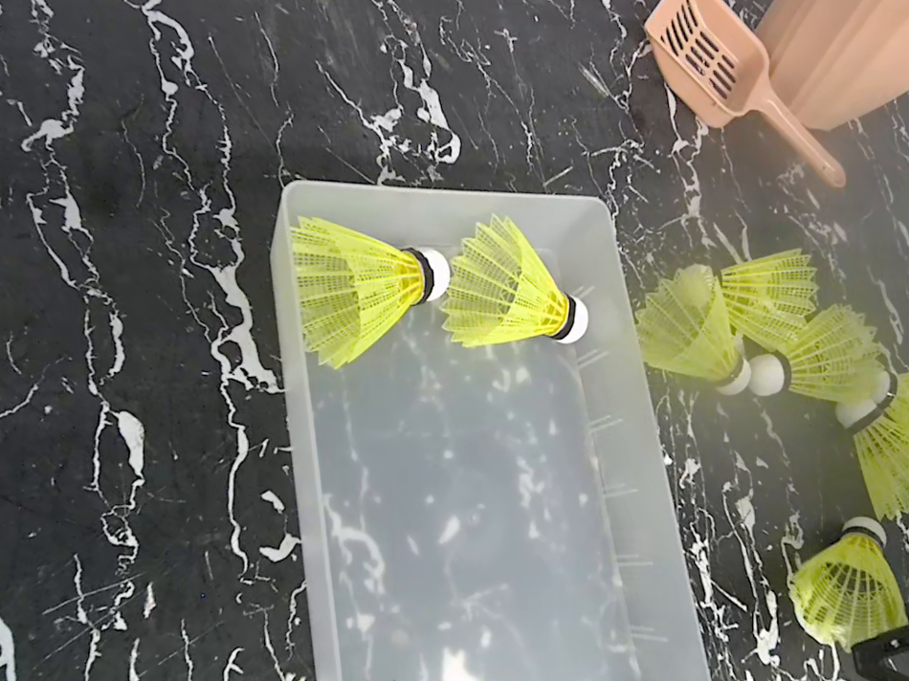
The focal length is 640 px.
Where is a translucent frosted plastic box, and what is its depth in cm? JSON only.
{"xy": [500, 604], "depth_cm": 32.5}
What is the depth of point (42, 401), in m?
0.266
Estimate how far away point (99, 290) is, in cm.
28.4
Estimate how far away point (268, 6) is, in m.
0.354
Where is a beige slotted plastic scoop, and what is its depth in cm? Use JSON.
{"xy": [705, 47], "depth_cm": 50.6}
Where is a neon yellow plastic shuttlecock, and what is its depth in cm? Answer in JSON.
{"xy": [845, 588], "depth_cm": 40.6}
